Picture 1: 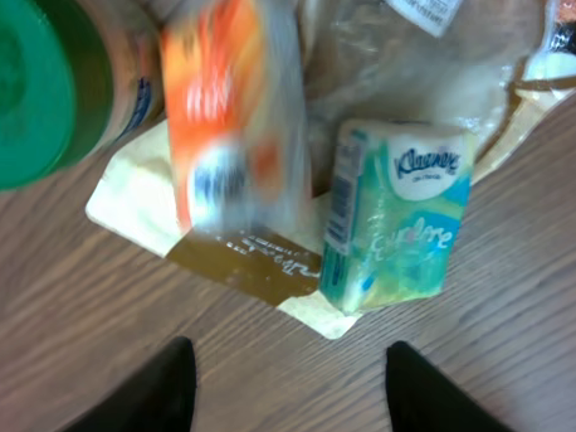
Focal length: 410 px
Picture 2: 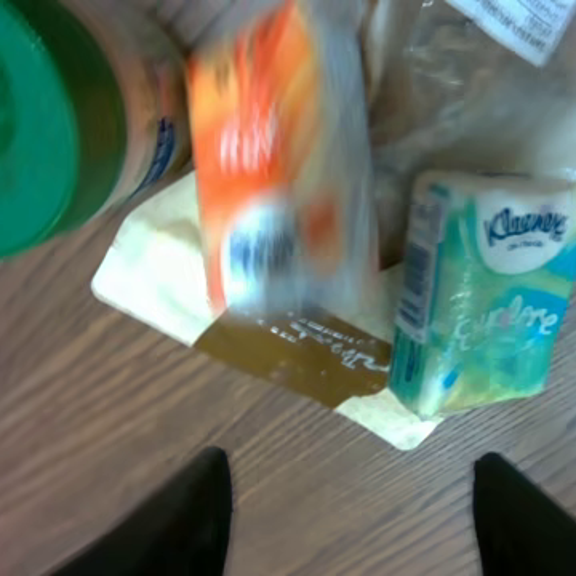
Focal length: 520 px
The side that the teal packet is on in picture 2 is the right.
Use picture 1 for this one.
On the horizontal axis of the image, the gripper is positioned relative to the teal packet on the left.
